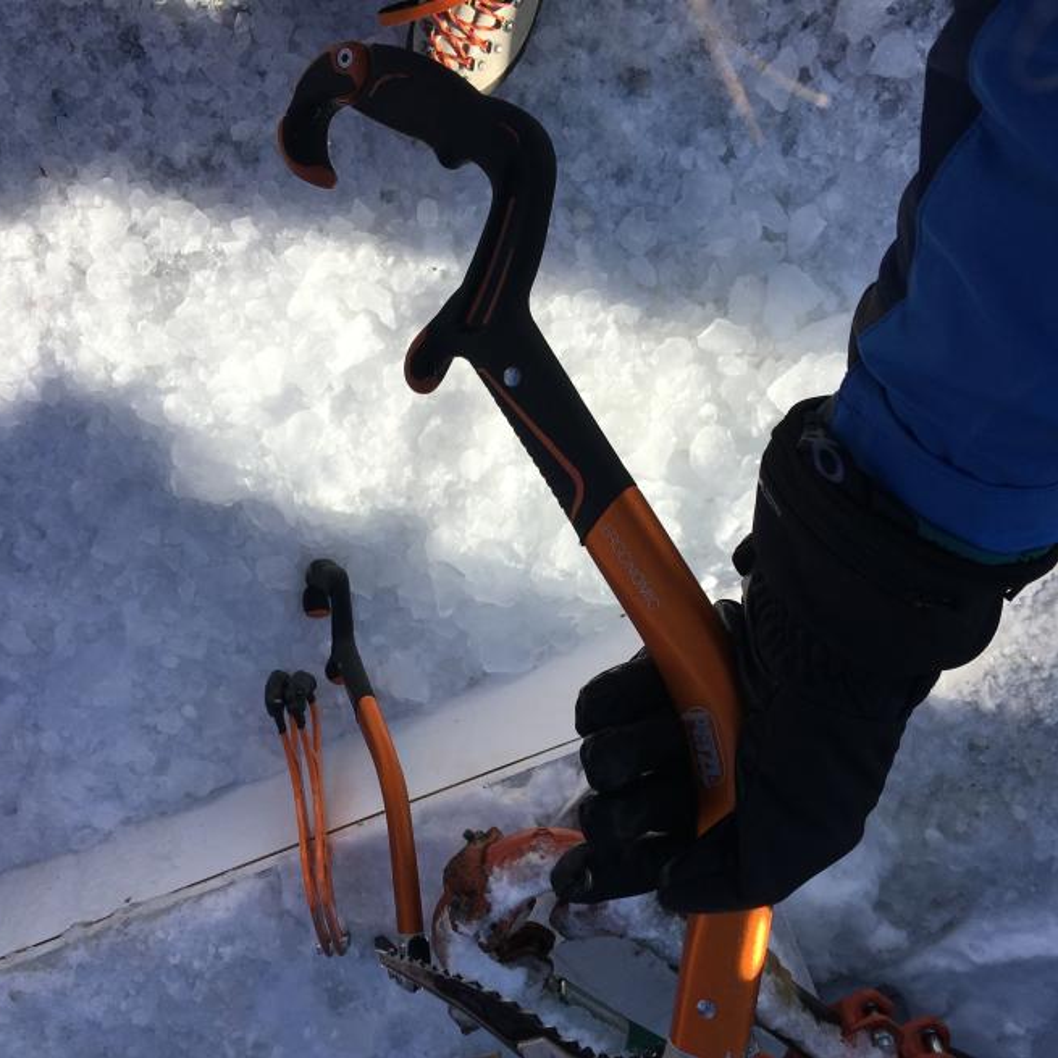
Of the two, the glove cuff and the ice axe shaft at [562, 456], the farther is the ice axe shaft.
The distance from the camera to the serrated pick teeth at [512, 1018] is 76.0 centimeters.
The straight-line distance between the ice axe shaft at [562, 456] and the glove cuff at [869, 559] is 18.2 centimeters.
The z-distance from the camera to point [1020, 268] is 52.8 centimeters.
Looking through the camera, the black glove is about 63.7 centimeters away.
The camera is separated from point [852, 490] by 60.0 centimeters.
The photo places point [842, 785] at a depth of 64.2 centimeters.
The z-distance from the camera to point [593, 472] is 72.6 centimeters.
